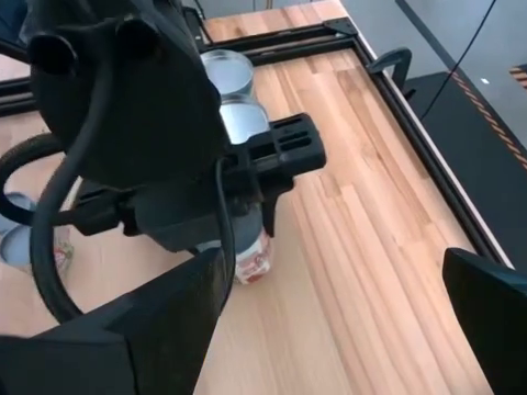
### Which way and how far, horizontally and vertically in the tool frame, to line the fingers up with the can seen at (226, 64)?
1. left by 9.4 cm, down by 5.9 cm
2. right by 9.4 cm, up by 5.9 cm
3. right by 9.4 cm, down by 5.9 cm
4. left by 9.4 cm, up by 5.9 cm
4

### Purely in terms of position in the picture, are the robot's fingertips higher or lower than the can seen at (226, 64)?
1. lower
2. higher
1

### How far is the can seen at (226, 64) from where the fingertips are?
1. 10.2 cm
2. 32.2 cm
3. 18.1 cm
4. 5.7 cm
2

